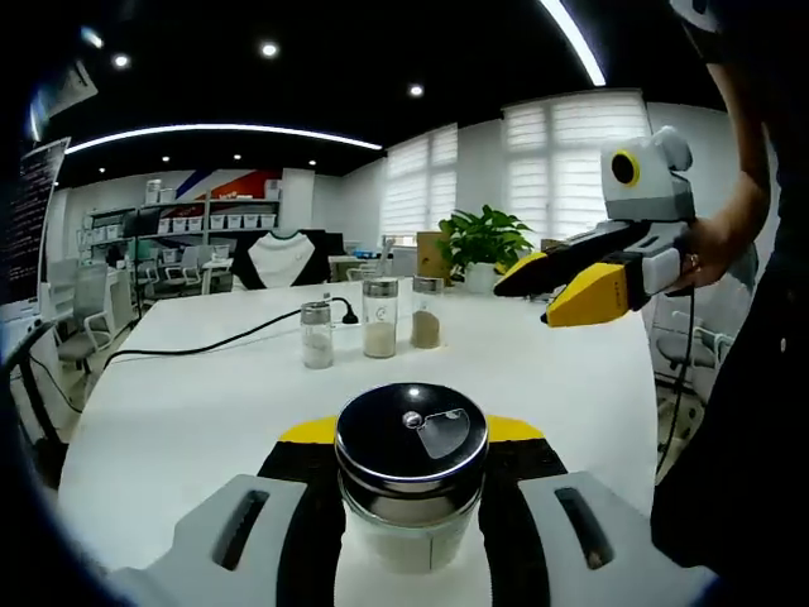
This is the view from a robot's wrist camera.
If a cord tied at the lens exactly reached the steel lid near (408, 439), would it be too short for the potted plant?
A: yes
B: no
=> A
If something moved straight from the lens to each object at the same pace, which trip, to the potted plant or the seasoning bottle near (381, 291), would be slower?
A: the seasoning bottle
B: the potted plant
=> B
